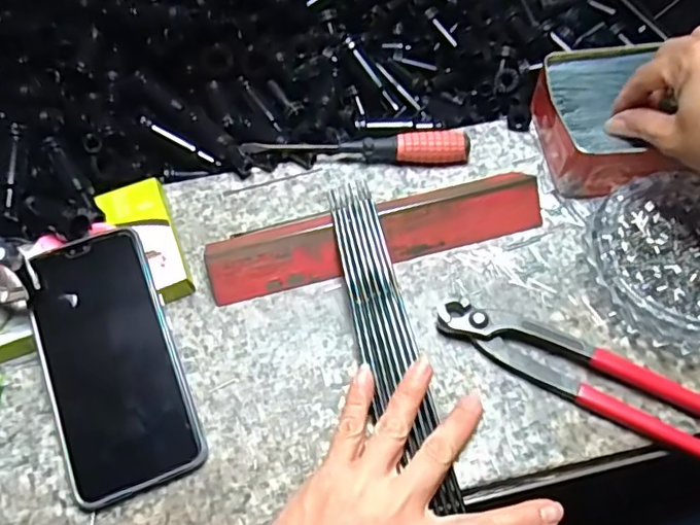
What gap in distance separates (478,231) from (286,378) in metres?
0.165

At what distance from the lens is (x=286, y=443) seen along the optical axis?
1.145 ft

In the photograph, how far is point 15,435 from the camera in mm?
357

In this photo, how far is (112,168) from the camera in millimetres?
435

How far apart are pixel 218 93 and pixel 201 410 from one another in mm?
255

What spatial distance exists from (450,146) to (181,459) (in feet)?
0.918

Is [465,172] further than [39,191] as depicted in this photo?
Yes

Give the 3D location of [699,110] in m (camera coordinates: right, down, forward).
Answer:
(0.199, -0.087, 0.338)

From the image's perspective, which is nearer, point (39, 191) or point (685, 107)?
point (685, 107)

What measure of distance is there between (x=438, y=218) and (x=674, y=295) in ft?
0.519

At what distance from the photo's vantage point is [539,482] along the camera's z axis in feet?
1.172

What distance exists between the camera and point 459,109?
1.618ft

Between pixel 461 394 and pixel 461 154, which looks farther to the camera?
pixel 461 154

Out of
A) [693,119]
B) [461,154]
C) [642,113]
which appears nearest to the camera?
[693,119]

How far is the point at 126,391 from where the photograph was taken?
1.142 ft

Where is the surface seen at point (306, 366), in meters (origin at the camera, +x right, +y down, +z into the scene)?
(-0.028, 0.066, 0.373)

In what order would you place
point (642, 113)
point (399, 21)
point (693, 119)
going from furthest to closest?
point (399, 21) > point (642, 113) > point (693, 119)

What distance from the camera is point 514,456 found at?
0.342 m

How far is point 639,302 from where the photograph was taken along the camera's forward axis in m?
0.358

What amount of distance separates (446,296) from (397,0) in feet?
0.858

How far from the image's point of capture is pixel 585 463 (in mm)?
349

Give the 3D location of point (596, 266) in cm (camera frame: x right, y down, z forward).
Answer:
(15.5, 0.2, 37.2)

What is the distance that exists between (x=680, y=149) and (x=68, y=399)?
15.36 inches
